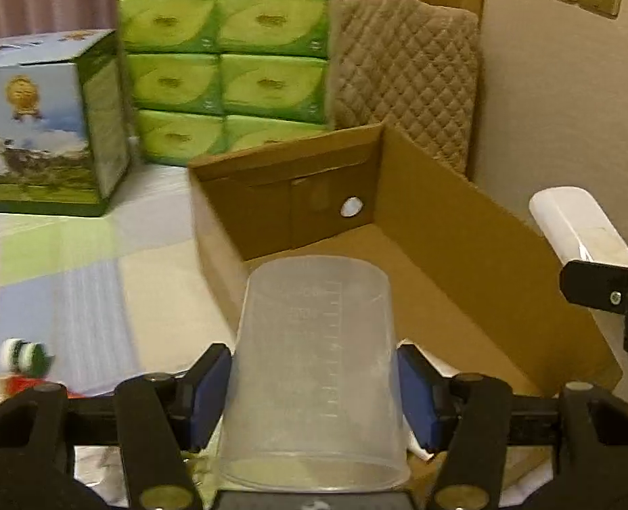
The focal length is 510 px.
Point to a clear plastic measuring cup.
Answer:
[315,372]

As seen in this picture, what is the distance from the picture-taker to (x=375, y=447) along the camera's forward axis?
113 millimetres

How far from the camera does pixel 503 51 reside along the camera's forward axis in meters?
0.909

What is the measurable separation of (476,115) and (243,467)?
1.059m

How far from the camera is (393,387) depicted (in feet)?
0.418

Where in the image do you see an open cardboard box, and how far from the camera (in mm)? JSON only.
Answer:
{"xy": [470, 237], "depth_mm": 446}

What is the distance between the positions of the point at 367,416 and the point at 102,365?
365 millimetres

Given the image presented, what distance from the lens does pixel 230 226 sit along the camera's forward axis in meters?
0.495

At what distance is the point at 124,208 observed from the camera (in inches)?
23.58

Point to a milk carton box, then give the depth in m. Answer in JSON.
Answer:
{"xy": [24, 122], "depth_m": 0.494}

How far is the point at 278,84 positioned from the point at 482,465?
0.566m

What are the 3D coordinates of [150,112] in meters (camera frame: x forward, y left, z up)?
(0.630, 0.218, 0.188)

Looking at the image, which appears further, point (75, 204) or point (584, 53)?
point (584, 53)

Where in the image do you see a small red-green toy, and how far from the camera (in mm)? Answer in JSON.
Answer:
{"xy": [24, 365], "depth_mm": 378}

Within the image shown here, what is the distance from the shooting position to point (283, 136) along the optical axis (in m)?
0.622

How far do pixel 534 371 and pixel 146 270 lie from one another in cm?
39.6

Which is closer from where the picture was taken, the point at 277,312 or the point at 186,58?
the point at 277,312

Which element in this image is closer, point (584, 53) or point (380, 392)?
point (380, 392)

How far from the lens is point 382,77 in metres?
0.824

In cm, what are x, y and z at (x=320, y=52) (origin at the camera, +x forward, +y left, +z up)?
(54.7, -0.7, 23.2)

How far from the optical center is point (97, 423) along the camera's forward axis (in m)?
0.087
